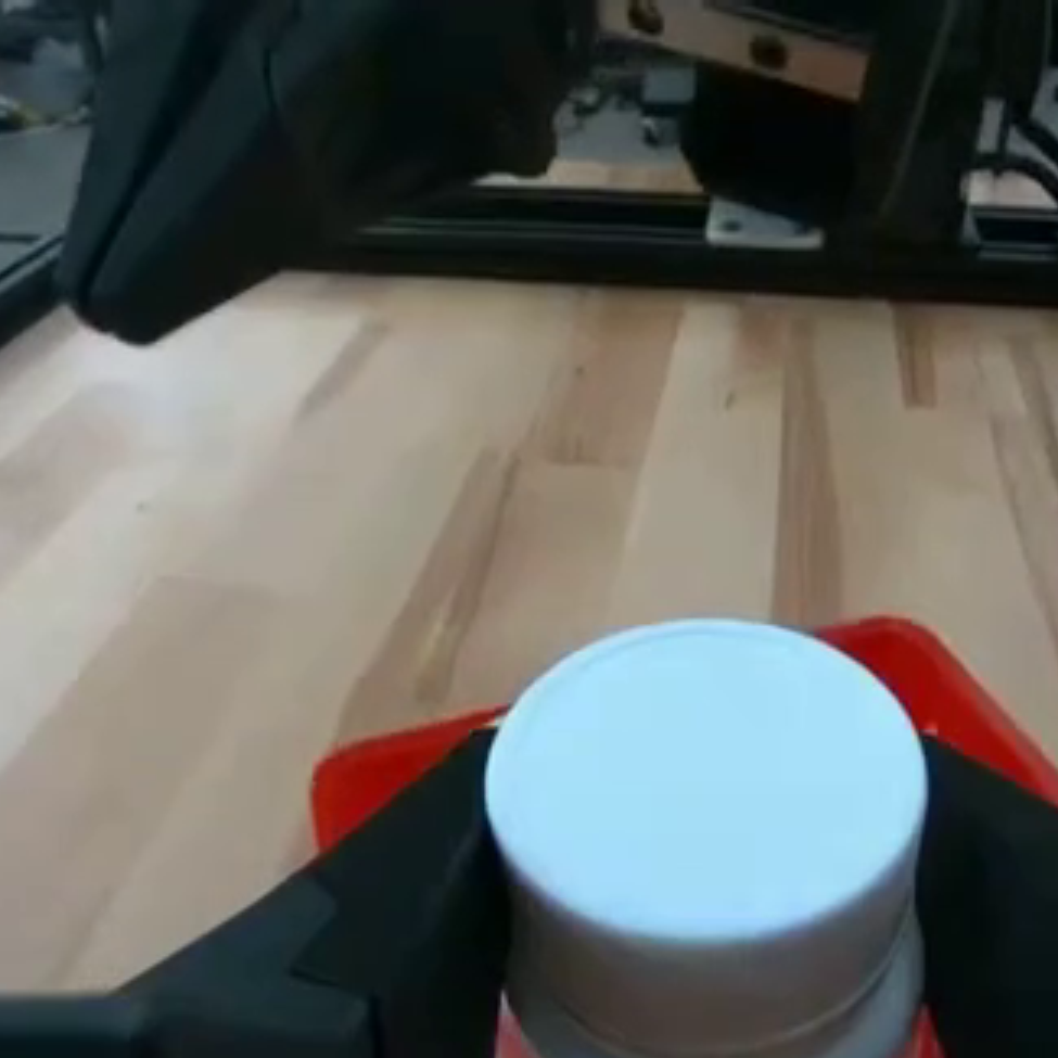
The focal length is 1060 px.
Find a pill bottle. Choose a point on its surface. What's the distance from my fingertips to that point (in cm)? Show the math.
Where the fingertips would meet: at (706, 780), depth: about 11.0 cm
Pill bottle: at (704, 854), depth: about 7.8 cm
Ahead = object depth - fingertip depth = 7.8 - 11.0 = -3.2 cm
Right of the fingertips: about -0.3 cm
Down from the fingertips: about 0.0 cm
Distance = sqrt(ahead^2 + right^2 + down^2) = sqrt((-3.2)^2 + (-0.3)^2 + 0.0^2) = 3.2 cm
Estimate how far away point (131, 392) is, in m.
0.393
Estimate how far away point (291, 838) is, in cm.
23.0
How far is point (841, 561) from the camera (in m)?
0.307
